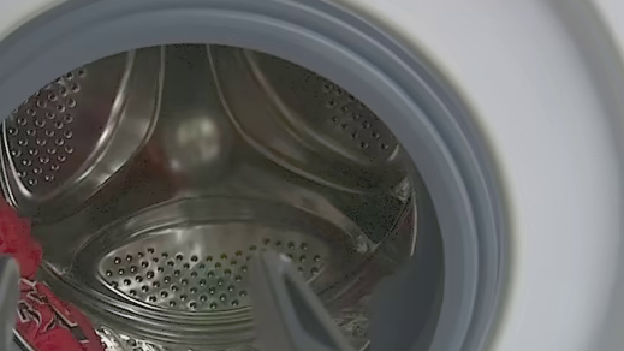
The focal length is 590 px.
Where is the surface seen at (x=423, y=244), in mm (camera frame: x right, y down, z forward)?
(62, 41, 372)

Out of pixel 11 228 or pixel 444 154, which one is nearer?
pixel 444 154

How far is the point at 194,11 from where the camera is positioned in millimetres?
293

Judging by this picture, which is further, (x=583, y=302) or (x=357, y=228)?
(x=357, y=228)

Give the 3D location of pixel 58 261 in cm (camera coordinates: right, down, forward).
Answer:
(-32.1, 10.8, 71.1)

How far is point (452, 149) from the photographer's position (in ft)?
1.083

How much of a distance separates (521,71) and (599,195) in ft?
0.252

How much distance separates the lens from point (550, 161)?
338 mm

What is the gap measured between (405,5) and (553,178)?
0.116 metres

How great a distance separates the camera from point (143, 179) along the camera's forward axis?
0.699m

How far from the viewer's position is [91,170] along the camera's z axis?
68.4cm

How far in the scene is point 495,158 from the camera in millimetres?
336

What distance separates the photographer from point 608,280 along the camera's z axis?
0.358 meters

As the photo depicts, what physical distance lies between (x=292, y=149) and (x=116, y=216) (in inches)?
9.05

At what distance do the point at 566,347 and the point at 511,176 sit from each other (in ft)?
0.357

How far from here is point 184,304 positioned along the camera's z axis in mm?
761

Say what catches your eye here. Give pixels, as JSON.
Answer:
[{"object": "clothes", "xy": [35, 313]}]

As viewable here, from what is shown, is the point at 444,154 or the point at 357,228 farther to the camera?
the point at 357,228
